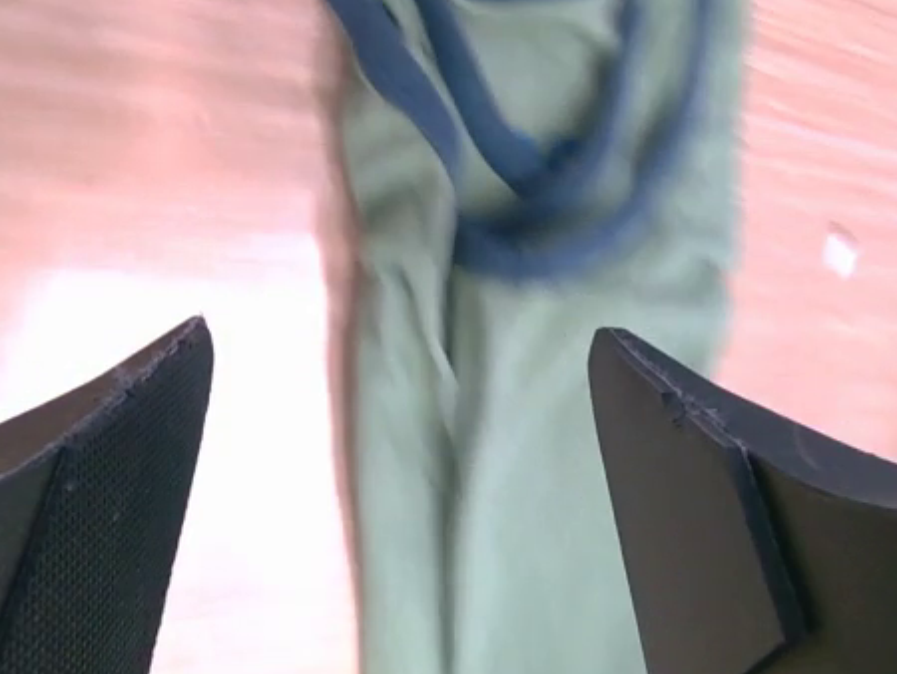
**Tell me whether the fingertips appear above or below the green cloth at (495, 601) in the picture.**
above

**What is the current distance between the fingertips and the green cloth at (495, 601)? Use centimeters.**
25.8

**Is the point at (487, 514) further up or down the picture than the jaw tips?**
down

